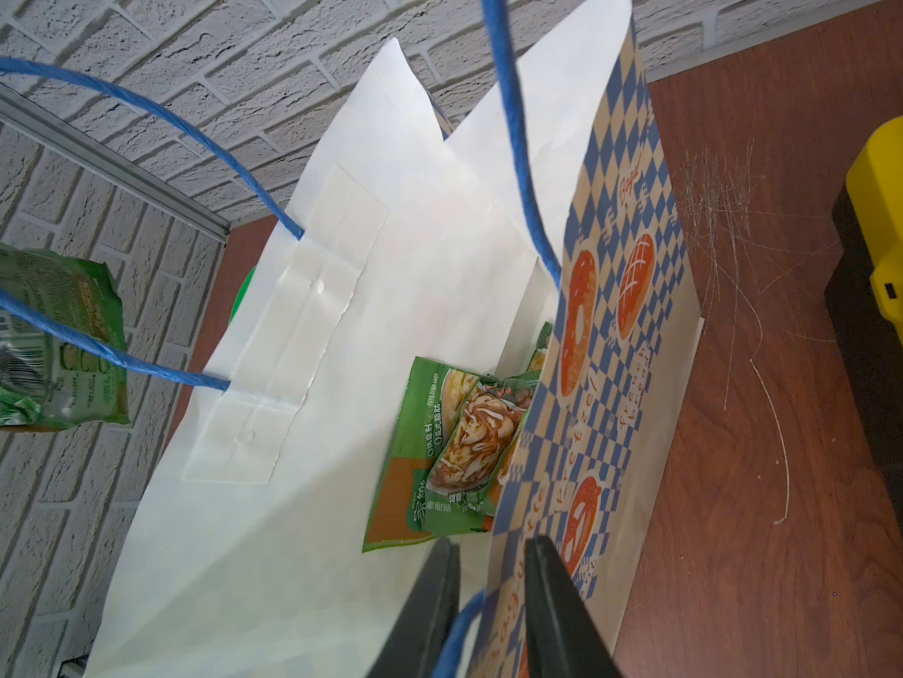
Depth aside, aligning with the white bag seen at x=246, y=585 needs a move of 128 mm to the left and 103 mm down.
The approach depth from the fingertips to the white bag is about 61 mm.
